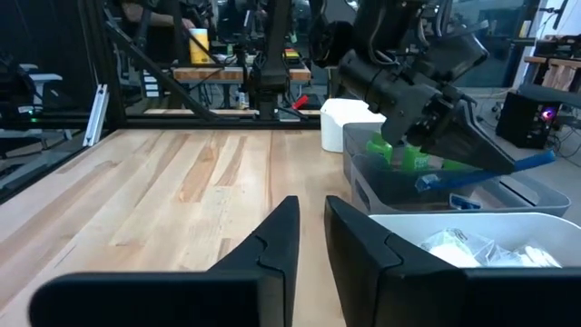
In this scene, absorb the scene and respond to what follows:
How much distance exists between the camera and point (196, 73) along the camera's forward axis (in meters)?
1.64

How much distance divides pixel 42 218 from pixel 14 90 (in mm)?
546

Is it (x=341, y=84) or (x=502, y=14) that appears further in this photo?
(x=502, y=14)

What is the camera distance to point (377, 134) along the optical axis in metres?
0.42

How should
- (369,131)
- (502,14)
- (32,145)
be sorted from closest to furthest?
(369,131) → (32,145) → (502,14)

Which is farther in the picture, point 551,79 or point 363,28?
point 551,79

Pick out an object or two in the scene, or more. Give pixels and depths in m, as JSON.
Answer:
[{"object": "grey bin", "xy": [508, 196], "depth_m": 0.364}, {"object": "thin blue razor", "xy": [532, 162], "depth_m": 0.257}]

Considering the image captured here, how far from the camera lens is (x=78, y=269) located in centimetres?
30.5

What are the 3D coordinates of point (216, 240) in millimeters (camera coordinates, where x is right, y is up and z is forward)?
(-87, -94, 354)

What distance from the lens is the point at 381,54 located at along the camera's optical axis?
31.3 centimetres

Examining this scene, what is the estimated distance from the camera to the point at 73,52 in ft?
2.15

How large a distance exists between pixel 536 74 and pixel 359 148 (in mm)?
4212

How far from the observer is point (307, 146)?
63.6 cm

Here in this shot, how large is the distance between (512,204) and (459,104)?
0.596ft

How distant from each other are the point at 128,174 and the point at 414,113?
0.46 m

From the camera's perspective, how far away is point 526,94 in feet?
9.89

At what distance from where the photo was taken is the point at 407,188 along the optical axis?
1.359ft

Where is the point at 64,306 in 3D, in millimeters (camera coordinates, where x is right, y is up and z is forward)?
(-26, -17, 33)
